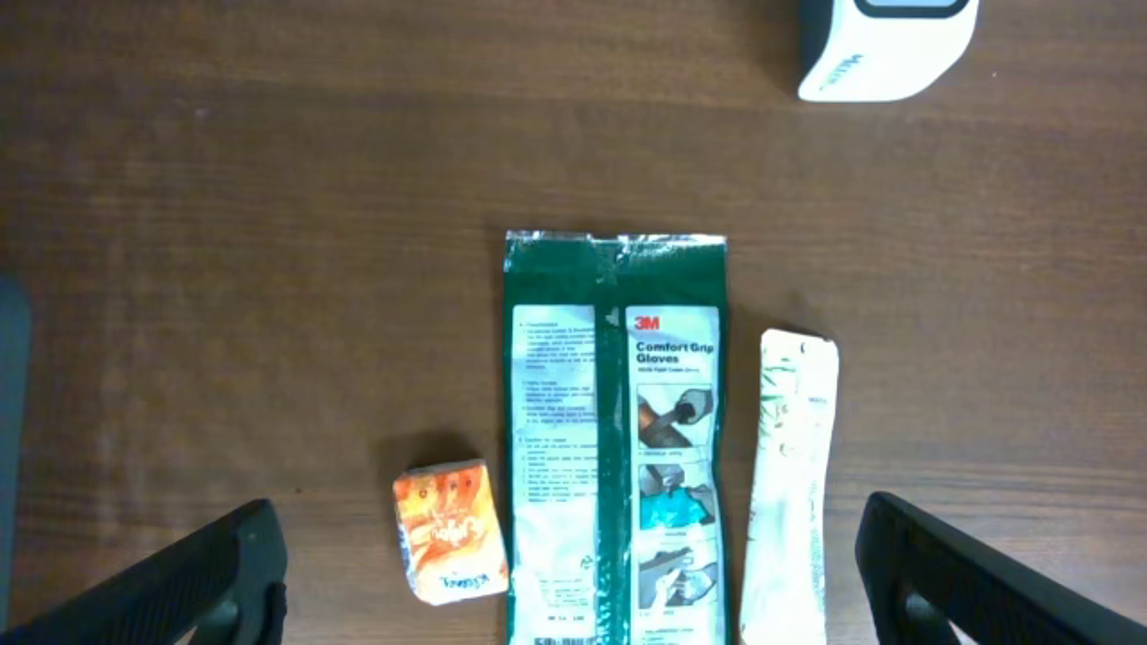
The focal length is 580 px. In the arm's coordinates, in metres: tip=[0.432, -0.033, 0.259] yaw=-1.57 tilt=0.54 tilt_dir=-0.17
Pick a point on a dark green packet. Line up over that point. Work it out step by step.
Dark green packet: pixel (615, 328)
Spot straight below the gripper: (529, 413)
Offset right in the picture ≈ 0.052 m
Offset up in the picture ≈ 0.053 m
Picture right, in the arm's axes = (cos(yaw), sin(yaw)) = (cos(-1.57), sin(-1.57)) = (0.001, -1.000)
Picture up, in the arm's axes = (-sin(yaw), cos(yaw)) = (1.000, 0.001)
Move = offset right * picture right + offset up * picture up = 0.052 * (0.001, -1.000) + 0.053 * (1.000, 0.001) = (0.053, -0.052) m
Target = tip + move = (0.432, -0.033) + (0.053, -0.052) = (0.485, -0.085) m
Length of the move = sqrt(0.053^2 + (-0.052)^2) = 0.074 m
Lined up before the move (within 0.02 m)? 0.074 >= 0.02, so no
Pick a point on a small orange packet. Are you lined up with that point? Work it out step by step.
Small orange packet: pixel (452, 543)
Spot straight below the gripper: (529, 413)
Offset right in the picture ≈ -0.042 m
Offset up in the picture ≈ -0.072 m
Picture right, in the arm's axes = (cos(yaw), sin(yaw)) = (cos(-1.57), sin(-1.57)) = (0.001, -1.000)
Picture up, in the arm's axes = (-sin(yaw), cos(yaw)) = (1.000, 0.001)
Move = offset right * picture right + offset up * picture up = -0.042 * (0.001, -1.000) + (-0.072) * (1.000, 0.001) = (-0.072, 0.042) m
Target = tip + move = (0.432, -0.033) + (-0.072, 0.042) = (0.360, 0.009) m
Length of the move = sqrt((-0.072)^2 + 0.042^2) = 0.083 m
Lined up (within 0.02 m)? 0.083 >= 0.02, so no
